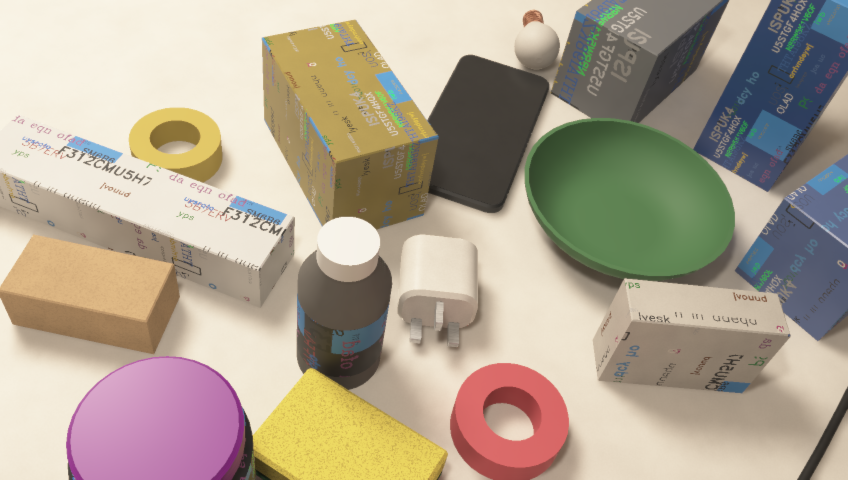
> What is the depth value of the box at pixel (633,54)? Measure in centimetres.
57.3
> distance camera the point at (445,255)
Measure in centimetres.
47.9
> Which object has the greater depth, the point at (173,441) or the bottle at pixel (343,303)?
bottle at pixel (343,303)
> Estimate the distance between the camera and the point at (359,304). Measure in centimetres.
39.7
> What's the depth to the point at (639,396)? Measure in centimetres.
47.5
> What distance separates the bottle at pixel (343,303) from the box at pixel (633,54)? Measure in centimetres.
30.3
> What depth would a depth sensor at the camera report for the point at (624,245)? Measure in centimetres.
54.4
